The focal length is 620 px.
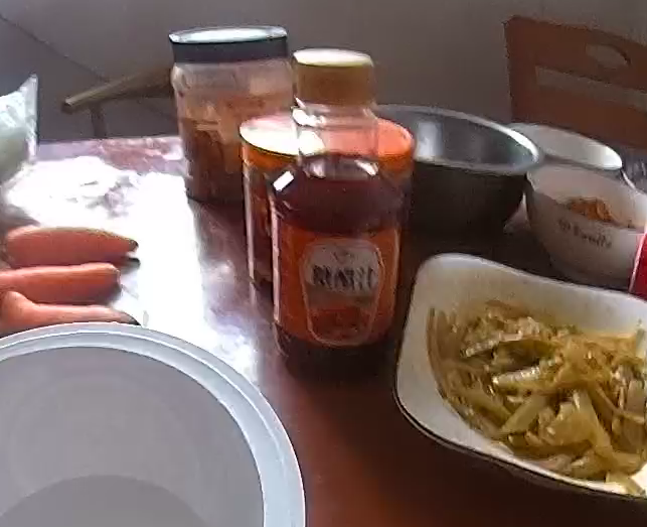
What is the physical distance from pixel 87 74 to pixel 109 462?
4.282ft

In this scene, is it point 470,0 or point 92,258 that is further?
point 470,0

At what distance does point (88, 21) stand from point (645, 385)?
1288mm

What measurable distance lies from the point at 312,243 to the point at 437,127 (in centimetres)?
30.6

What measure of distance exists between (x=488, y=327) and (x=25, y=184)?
0.465 m

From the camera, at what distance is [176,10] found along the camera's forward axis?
1244mm

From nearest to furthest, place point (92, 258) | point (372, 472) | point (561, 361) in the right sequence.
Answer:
1. point (372, 472)
2. point (561, 361)
3. point (92, 258)

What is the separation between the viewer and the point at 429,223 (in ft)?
1.520

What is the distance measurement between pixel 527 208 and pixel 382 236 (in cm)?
20.2

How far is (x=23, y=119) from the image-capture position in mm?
505

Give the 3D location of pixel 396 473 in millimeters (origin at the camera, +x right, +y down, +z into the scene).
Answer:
(34, 87, 258)

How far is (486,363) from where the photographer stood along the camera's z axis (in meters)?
0.307

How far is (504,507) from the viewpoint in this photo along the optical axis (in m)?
0.245

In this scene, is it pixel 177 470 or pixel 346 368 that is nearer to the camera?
pixel 177 470

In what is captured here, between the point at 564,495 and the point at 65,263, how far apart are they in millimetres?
330

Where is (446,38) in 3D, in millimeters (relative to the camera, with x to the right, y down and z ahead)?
(286, -486, 1267)

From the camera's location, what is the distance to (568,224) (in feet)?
1.301

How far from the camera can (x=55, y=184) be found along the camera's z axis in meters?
0.564

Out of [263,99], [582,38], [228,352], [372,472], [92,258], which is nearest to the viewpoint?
[372,472]

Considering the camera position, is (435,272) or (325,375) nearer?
(325,375)

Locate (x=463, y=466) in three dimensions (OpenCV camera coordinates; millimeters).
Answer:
(66, 85, 266)

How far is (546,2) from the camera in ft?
4.012

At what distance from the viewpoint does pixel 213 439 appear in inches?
5.44
